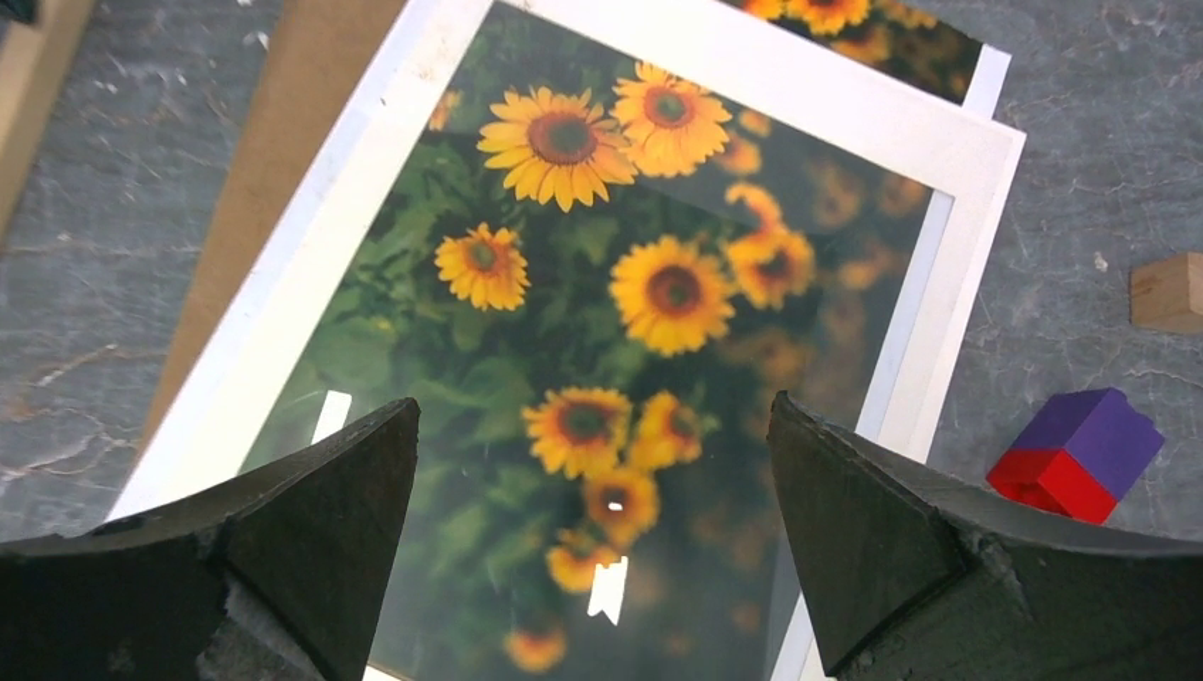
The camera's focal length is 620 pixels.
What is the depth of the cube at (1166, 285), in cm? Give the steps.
True size: about 3.5 cm
Edge pixels: (1166, 260), (1166, 331)
Size in pixels = 331 - 260 = 71 px
Distance = focal length * true size / size in pixels = 620 * 3.5 / 71 = 30.6 cm
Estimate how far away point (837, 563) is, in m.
0.106
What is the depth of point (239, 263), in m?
0.274
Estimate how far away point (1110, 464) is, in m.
0.257
